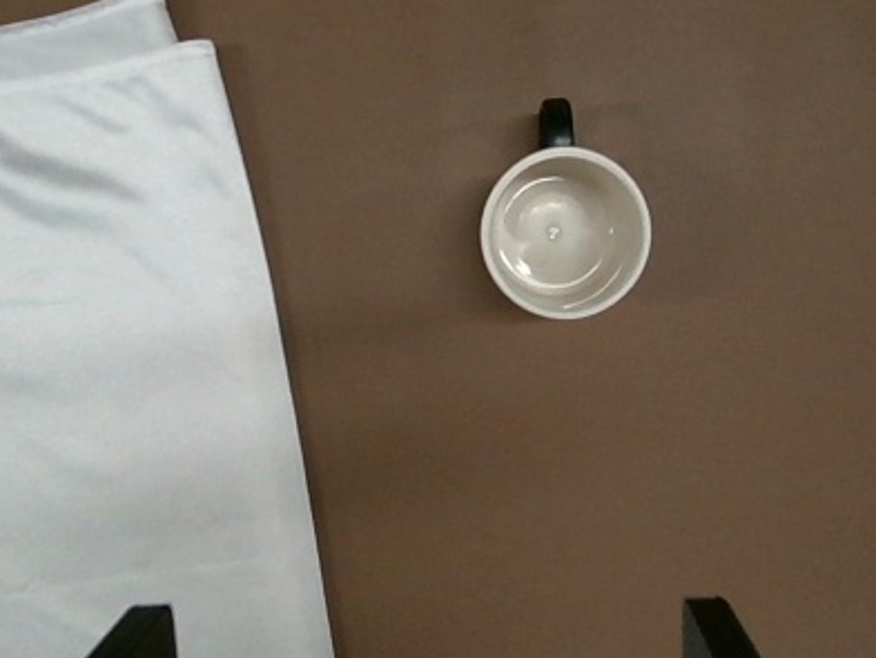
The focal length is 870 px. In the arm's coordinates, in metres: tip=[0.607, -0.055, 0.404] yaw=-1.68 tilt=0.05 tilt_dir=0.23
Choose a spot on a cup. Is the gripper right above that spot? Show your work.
Cup: at (565, 230)
Going straight down, the gripper lands at: (476, 346)
Error right in the image ≈ 0.058 m
Error up in the image ≈ 0.075 m
Image right, in the arm's axes = (cos(yaw), sin(yaw)) = (cos(-1.68), sin(-1.68)) = (-0.109, -0.994)
Image up, in the arm's axes = (-sin(yaw), cos(yaw)) = (0.994, -0.109)
Move = error right × image right + error up × image up = 0.058 × (-0.109, -0.994) + 0.075 × (0.994, -0.109) = (0.068, -0.066) m
Target = tip + move = (0.607, -0.055) + (0.068, -0.066) = (0.675, -0.121) m
Length of the move = √(0.068² + (-0.066)²) = 0.095 m
Lined up (within 0.02 m)? 0.095 ≥ 0.02, so no
